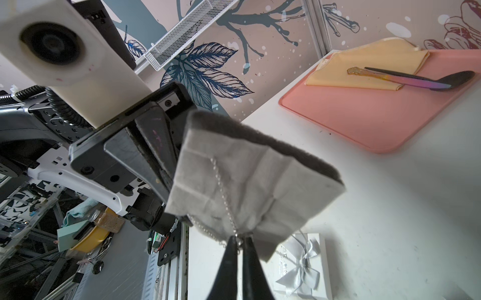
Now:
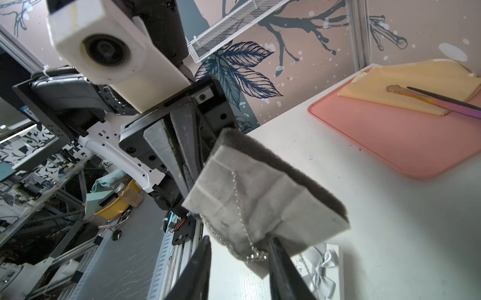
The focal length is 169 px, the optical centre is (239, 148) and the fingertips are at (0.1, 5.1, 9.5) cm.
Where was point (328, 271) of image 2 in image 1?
[311, 262]
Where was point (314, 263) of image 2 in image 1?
[297, 256]
